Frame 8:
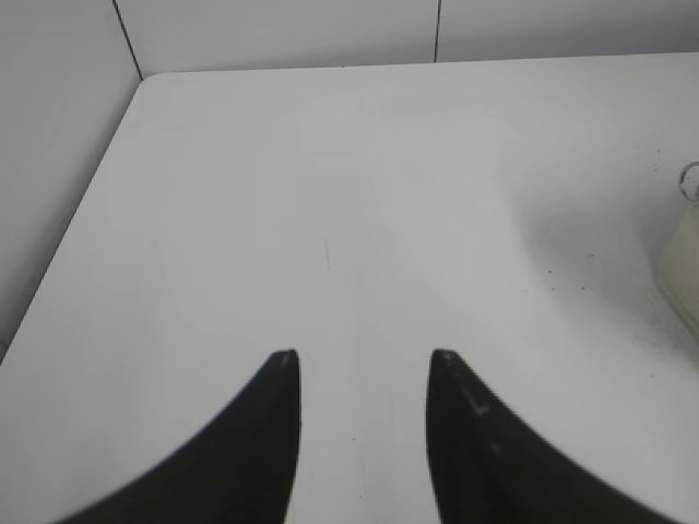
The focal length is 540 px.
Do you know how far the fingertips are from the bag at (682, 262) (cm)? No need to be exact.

36cm

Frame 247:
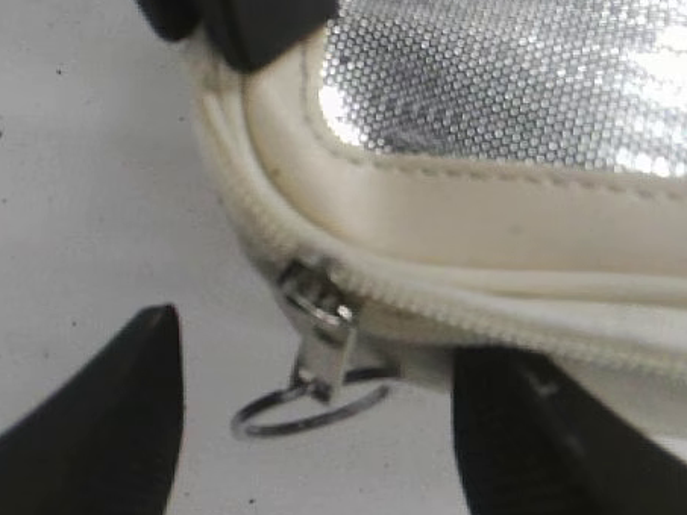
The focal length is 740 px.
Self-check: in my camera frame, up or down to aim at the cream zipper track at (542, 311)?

up

